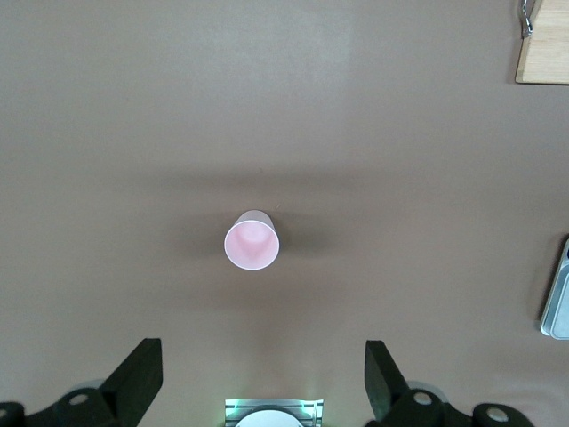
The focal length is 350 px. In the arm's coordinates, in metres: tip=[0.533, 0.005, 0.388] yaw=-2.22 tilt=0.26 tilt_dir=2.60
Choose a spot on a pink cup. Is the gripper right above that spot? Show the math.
Pink cup: pixel (252, 240)
Going straight down, the gripper lands at: (272, 171)
Offset right in the image ≈ -0.037 m
Offset up in the image ≈ -0.111 m
Image right, in the arm's axes = (cos(yaw), sin(yaw)) = (cos(-2.22), sin(-2.22)) = (-0.605, -0.797)
Image up, in the arm's axes = (-sin(yaw), cos(yaw)) = (0.797, -0.605)
Move = offset right × image right + offset up × image up = -0.037 × (-0.605, -0.797) + (-0.111) × (0.797, -0.605) = (-0.066, 0.097) m
New position = tip + move = (0.533, 0.005) + (-0.066, 0.097) = (0.467, 0.102) m
Distance to move = √((-0.066)² + 0.097²) = 0.117 m
Lined up (within 0.02 m)? 0.117 ≥ 0.02, so no
